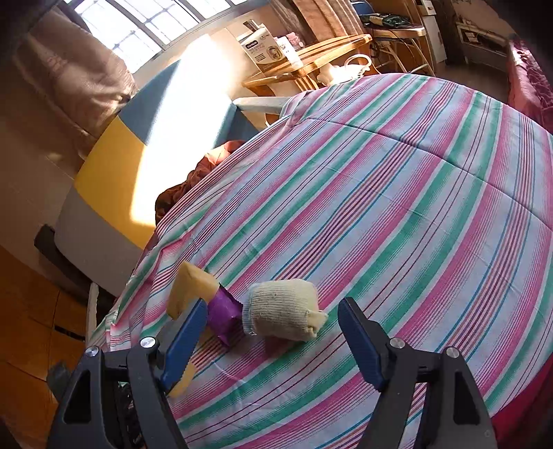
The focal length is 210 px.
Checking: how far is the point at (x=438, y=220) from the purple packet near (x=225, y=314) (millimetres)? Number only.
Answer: 245
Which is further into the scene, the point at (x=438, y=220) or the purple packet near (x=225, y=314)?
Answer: purple packet near (x=225, y=314)
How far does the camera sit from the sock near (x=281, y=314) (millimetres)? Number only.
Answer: 170
